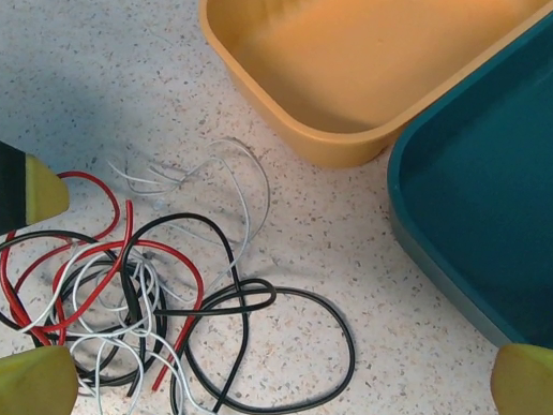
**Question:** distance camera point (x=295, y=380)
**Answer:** 25.1 centimeters

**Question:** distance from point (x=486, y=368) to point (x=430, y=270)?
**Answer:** 7.2 centimeters

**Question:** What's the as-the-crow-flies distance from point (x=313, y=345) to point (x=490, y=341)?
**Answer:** 10.2 centimeters

